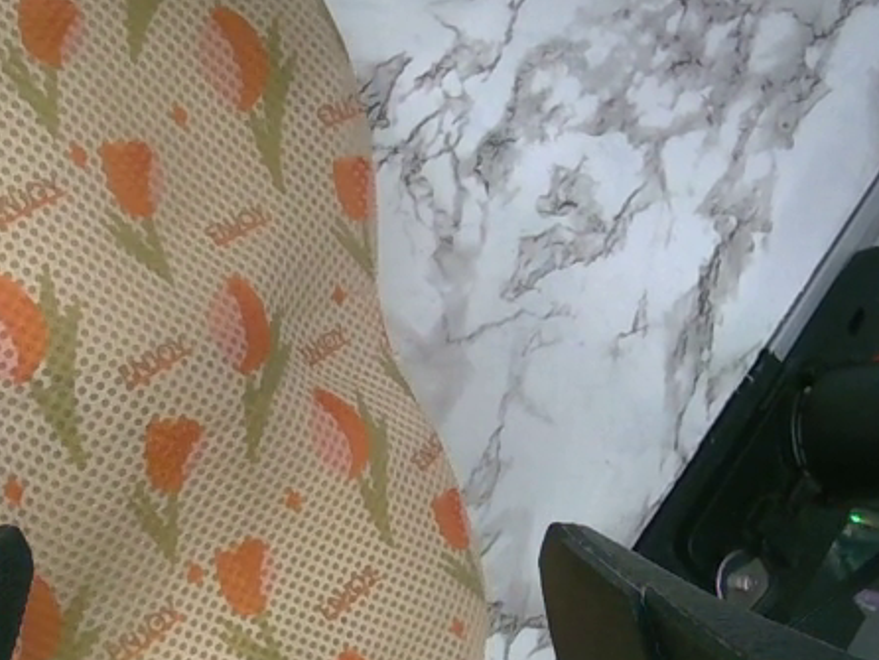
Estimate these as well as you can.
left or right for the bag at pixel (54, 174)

Hmm, left.

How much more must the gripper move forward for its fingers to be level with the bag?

120 mm forward.

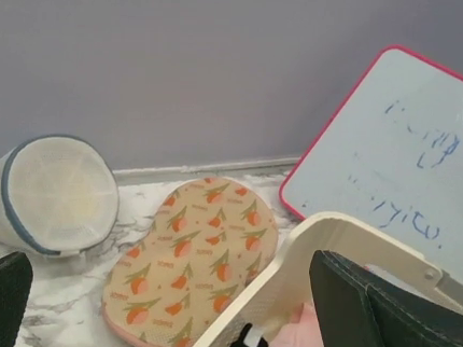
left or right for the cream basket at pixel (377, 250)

Hmm, right.

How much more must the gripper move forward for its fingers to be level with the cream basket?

197 mm forward.

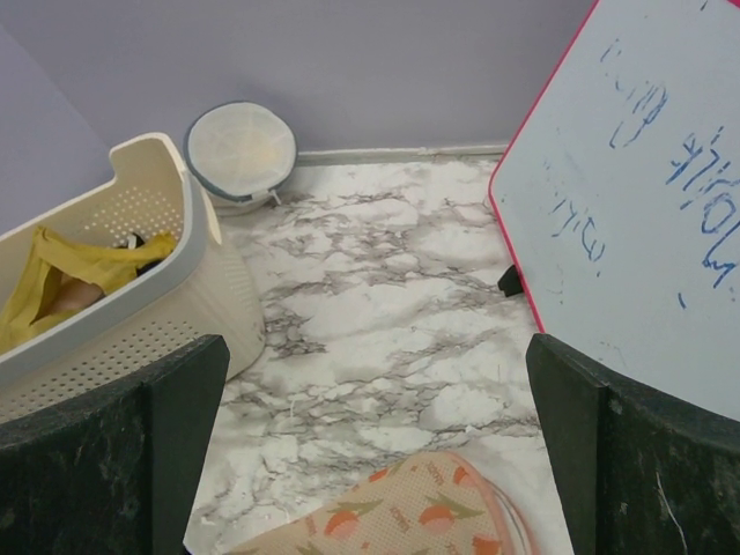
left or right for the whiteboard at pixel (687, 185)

Hmm, right.

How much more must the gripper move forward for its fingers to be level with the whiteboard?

200 mm forward.

